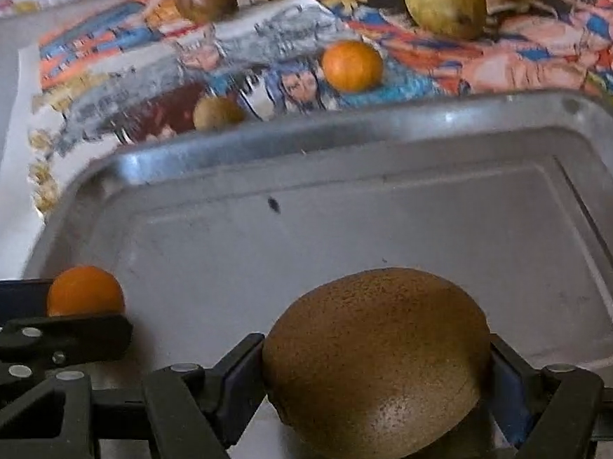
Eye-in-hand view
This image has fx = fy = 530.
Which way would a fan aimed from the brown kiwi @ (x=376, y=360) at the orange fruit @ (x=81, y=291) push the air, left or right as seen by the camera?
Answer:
left
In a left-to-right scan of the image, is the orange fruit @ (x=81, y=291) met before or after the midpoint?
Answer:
before
